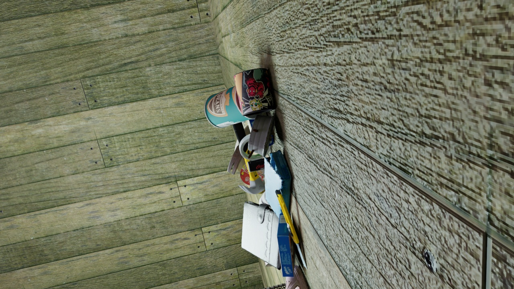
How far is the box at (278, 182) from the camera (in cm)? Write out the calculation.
Edges: (278, 150), (278, 216)
True span ≈ 17.5 cm
Apparent span = 216 − 150 = 66 px
Focal length ≈ 370 px
Depth = focal length × true span / apparent span = 370 × 17.5 / 66 = 98.1 cm
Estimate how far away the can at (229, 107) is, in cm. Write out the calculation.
Edges: (204, 104), (253, 118)
True span ≈ 13.7 cm
Apparent span = √((253 − 204)² + (118 − 104)²) = 51 px
Depth = focal length × true span / apparent span = 370 × 13.7 / 51 = 99.4 cm
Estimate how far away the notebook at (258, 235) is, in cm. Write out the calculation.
Edges: (245, 202), (278, 268)
True span ≈ 22.9 cm
Apparent span = √((278 − 245)² + (268 − 202)²) = 74 px
Depth = focal length × true span / apparent span = 370 × 22.9 / 74 = 114.5 cm
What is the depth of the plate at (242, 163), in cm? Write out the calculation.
Edges: (242, 123), (239, 171)
True span ≈ 18.7 cm
Apparent span = √((242 − 239)² + (171 − 123)²) = 48 px
Depth = focal length × true span / apparent span = 370 × 18.7 / 48 = 144.1 cm
